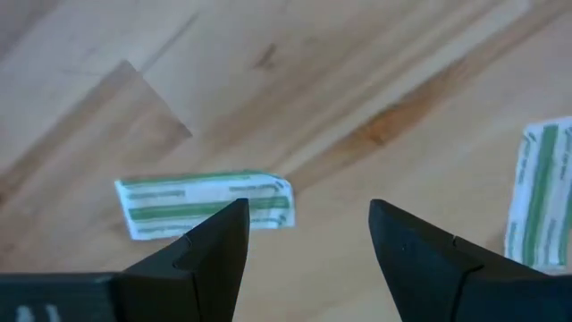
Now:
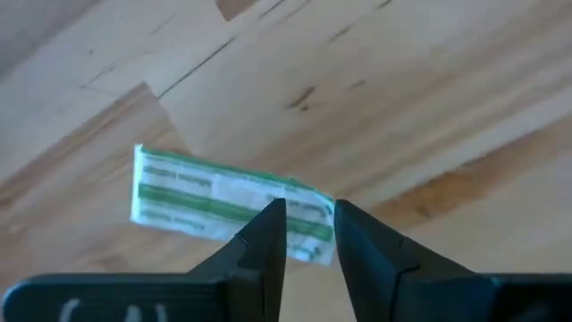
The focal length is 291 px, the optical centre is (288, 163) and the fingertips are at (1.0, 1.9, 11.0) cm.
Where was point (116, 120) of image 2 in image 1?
[105, 97]
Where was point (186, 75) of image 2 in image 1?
[163, 49]
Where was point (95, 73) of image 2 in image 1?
[78, 57]
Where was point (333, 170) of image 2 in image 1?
[301, 114]
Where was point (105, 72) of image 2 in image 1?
[88, 55]
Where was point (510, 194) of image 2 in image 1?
[441, 117]
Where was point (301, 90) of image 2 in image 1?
[264, 51]
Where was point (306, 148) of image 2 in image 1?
[275, 100]
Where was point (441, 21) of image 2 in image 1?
out of view
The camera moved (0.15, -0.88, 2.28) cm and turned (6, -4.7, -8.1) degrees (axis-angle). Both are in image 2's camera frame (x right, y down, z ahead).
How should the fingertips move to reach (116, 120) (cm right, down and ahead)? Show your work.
In image 1: (105, 97)
Lens distortion: small
With the camera's turn undone = (105, 97) rotated by (-6, 4.7, 8.1) degrees = (148, 109)
Parallax in x = 148 − 116 = 32 px
Pixels from centre = 148 − 288 = -140 px
Depth = (focal length × move right − pixels from centre × move ahead) ÷ parallax = (291 × 0.15 − (-140) × 2.28) ÷ 32 = (43.65 − (-319.2)) ÷ 32 = 362.85 ÷ 32 = 11.3 cm
Right of the camera = (x − centre x) × depth ÷ focal length = (116 − 288) × 11.3 ÷ 291 = -6.7 cm
Down from the camera = (y − centre y) × depth ÷ focal length = (120 − 163) × 11.3 ÷ 291 = -1.7 cm
Offset = (right, down, depth) − fingertips = (-6.7, -1.7, 11.3) − (1.0, 1.9, 11.0) = (-7.7, -3.6, 0.3) cm
Between the fingers? no
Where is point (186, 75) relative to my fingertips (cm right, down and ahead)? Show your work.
In image 1: (163, 49)
Lens distortion: small
With the camera's turn undone = (163, 49) rotated by (-6, 4.7, 8.1) degrees = (208, 72)
Parallax in x = 208 − 186 = 22 px
Pixels from centre = 208 − 288 = -80 px
Depth = (focal length × move right − pixels from centre × move ahead) ÷ parallax = (291 × 0.15 − (-80) × 2.28) ÷ 22 = (43.65 − (-182.4)) ÷ 22 = 226.05 ÷ 22 = 10.3 cm
Right of the camera = (x − centre x) × depth ÷ focal length = (186 − 288) × 10.3 ÷ 291 = -3.6 cm
Down from the camera = (y − centre y) × depth ÷ focal length = (75 − 163) × 10.3 ÷ 291 = -3.1 cm
Offset = (right, down, depth) − fingertips = (-3.6, -3.1, 10.3) − (1.0, 1.9, 11.0) = (-4.6, -5.0, -0.7) cm
Between the fingers? no
